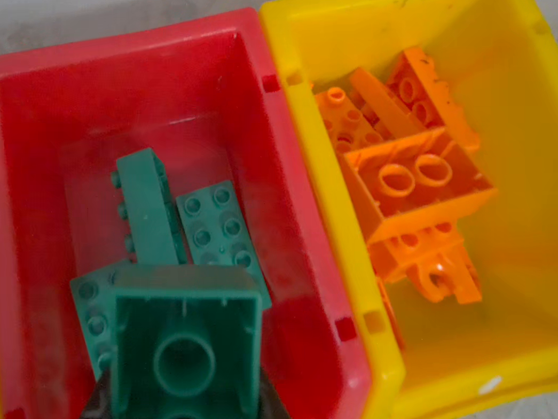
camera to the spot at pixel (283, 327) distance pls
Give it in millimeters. Depth: 186 mm.
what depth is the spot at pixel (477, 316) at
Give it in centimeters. The camera is 23.0 cm from the spot at pixel (477, 316).
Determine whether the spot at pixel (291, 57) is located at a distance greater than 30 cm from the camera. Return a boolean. false
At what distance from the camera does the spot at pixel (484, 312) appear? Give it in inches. Roughly 9.1 in.
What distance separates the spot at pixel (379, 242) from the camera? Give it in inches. Depth: 6.8 in.
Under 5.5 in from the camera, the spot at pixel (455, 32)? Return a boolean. false
